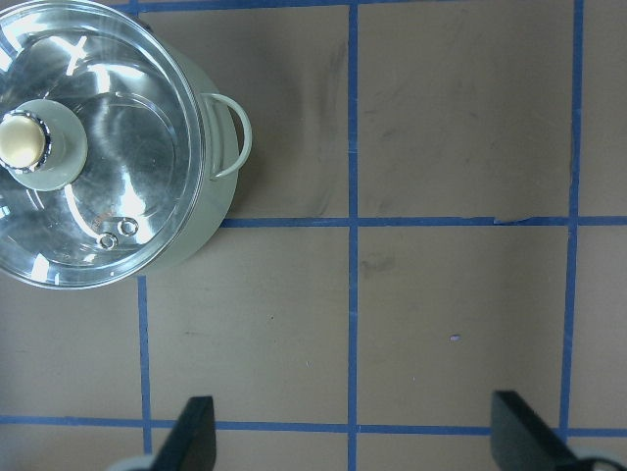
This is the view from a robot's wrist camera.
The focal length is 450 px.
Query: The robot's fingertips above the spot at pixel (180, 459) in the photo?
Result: Yes.
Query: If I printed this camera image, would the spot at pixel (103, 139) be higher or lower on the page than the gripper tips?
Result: The spot at pixel (103, 139) is higher in the camera image.
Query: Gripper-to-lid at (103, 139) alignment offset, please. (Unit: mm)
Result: That's 204 mm left and 121 mm up.
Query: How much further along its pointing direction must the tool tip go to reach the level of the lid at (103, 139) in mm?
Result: Around 260 mm forward.
